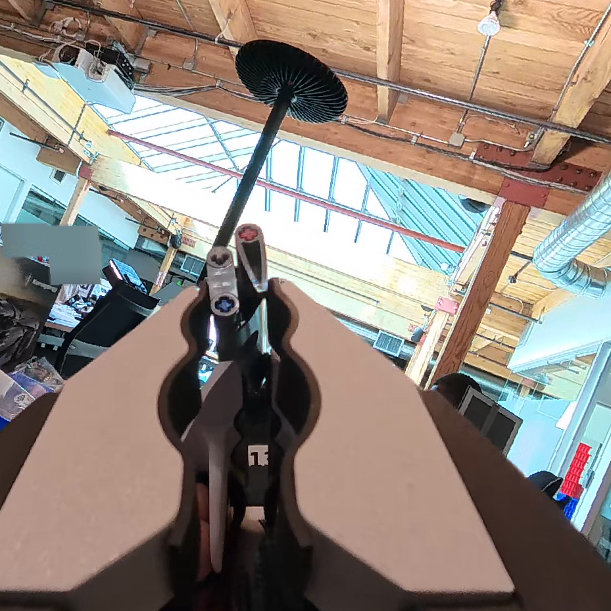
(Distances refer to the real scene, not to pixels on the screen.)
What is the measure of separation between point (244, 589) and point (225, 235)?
5.273ft

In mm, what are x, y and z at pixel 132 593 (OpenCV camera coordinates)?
(-22, 37, 63)

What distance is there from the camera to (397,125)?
462.5cm

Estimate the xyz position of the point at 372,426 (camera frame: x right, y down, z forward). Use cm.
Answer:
(1.0, 2.1, 8.7)

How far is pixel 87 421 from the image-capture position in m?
0.082

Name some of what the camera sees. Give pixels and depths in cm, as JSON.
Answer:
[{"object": "ribbed black disc", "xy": [291, 82], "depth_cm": 182.1}]

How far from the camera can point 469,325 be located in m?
4.254

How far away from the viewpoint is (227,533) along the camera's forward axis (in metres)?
0.218

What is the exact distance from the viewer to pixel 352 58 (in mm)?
4429

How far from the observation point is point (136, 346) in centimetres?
10.1

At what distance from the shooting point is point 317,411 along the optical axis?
89mm

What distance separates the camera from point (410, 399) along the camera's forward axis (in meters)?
0.094
